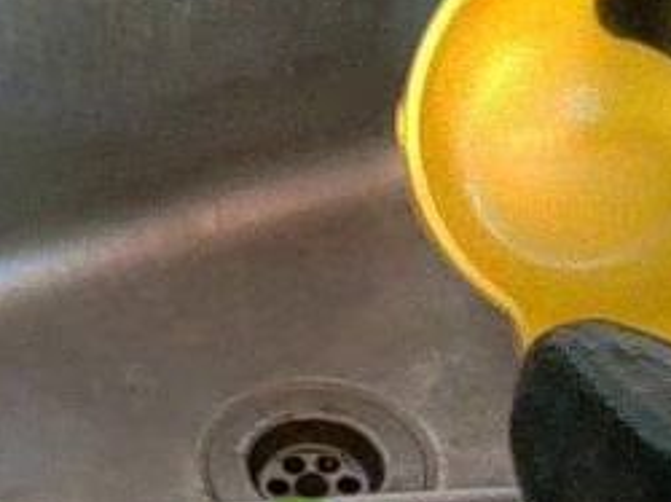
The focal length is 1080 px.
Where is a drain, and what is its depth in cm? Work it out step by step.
Location: (310, 438)
Opposite edges: (202, 445), (419, 431)
Size in pixels = √((419 - 202)² + (445 - 431)²) = 217 px
Actual size ≈ 8.5 cm
Distance = focal length × actual size / size in pixels = 1080 × 8.5 / 217 = 42.3 cm
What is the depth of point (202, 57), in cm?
45.3
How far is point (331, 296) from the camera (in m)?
0.48
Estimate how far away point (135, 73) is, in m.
0.44
